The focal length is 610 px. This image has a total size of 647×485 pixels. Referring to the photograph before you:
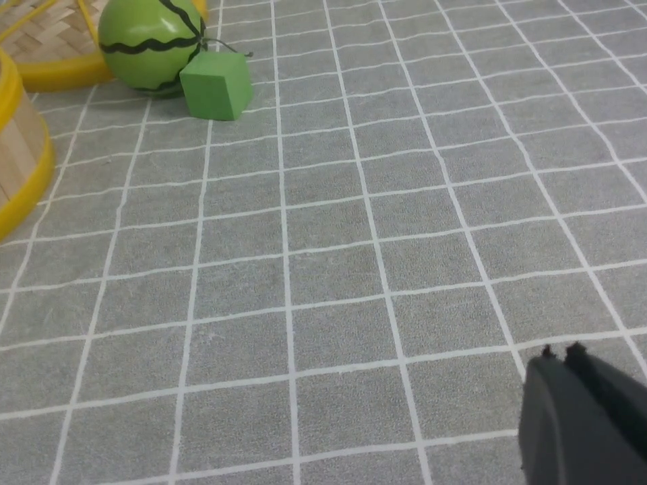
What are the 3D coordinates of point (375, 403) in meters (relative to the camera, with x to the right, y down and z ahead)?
(0.021, 0.066, 0.251)

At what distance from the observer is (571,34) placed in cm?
46.6

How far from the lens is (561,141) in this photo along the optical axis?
0.370m

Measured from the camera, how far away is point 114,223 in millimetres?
357

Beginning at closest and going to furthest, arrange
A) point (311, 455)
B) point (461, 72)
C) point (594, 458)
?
point (594, 458) < point (311, 455) < point (461, 72)

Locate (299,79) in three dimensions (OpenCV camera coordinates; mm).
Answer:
(-18, -123, 462)

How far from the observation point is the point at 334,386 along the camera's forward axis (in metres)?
0.259

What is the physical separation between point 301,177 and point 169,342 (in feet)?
0.444

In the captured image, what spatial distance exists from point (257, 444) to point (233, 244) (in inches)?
4.86

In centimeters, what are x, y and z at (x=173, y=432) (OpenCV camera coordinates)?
(-6.2, 7.9, 25.1)

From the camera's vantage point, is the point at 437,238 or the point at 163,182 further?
the point at 163,182

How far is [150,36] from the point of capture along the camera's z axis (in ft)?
1.359

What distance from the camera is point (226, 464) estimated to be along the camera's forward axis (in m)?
0.239

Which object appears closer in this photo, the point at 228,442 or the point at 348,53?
the point at 228,442

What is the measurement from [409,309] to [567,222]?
10.1cm

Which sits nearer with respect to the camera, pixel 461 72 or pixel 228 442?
pixel 228 442

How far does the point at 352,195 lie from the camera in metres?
0.354

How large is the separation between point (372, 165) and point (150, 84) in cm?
17.8

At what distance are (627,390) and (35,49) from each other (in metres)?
0.526

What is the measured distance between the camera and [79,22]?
1.684ft

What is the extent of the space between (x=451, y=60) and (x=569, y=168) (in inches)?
5.86

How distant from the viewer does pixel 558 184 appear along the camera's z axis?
341 mm

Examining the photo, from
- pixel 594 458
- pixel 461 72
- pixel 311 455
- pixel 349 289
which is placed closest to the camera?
pixel 594 458
